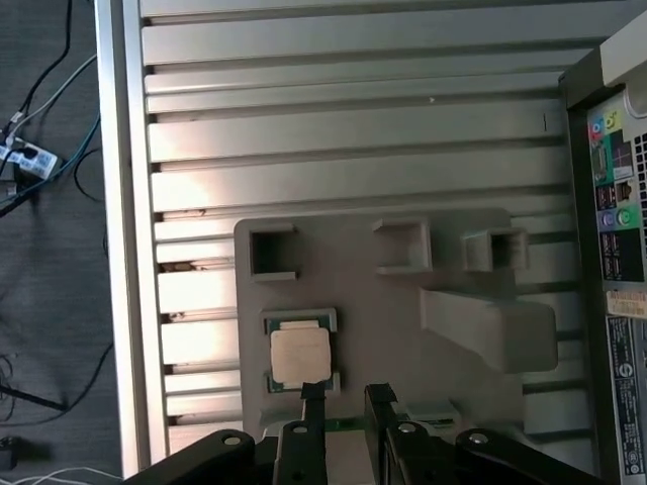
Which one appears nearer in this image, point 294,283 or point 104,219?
point 294,283

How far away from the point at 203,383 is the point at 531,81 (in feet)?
1.178

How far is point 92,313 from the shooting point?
43.90 inches

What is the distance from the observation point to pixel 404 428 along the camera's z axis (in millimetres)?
113

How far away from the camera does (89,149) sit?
44.49 inches

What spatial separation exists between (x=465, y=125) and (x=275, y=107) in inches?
6.07

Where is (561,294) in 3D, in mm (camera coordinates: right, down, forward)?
(192, 38, 320)

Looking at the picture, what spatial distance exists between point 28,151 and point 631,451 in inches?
54.55

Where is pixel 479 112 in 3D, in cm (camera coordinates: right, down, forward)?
(12.7, -11.0, 32.3)

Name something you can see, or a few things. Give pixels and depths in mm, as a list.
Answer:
- pale grey plastic fixture plate [354, 304]: 308 mm

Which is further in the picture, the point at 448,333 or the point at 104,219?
the point at 104,219

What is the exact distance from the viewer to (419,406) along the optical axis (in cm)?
30.4

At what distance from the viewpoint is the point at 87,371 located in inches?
43.73

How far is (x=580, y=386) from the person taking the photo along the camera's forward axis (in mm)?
319

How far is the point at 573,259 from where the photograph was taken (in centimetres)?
32.1

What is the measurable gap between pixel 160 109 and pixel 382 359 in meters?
0.263

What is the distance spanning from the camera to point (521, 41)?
326 mm

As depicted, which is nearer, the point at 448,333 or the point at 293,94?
the point at 448,333
